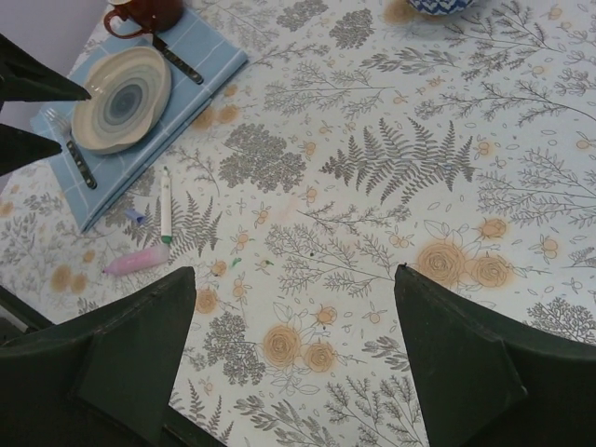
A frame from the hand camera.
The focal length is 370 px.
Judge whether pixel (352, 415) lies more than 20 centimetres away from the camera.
yes
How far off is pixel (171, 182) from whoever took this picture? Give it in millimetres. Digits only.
492
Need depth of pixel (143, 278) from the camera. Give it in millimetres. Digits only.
458
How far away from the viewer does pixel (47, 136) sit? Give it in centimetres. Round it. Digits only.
63
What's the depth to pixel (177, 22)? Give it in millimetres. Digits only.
598
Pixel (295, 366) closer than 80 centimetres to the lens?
yes
